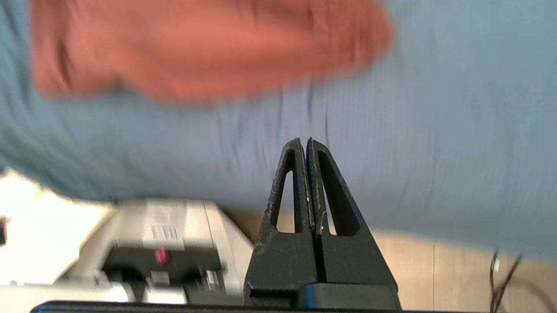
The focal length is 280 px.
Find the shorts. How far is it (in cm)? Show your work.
Position in the image: (204, 48)
Opposite edges: (31, 51), (383, 51)
Size in pixels = 383 - 31 = 352 px
Physical size ≈ 44.8 cm
Depth = focal length × physical size / size in pixels = 280 × 44.8 / 352 = 35.6 cm
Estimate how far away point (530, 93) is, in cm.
30.8
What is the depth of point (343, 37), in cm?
31.0
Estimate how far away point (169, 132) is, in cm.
37.6
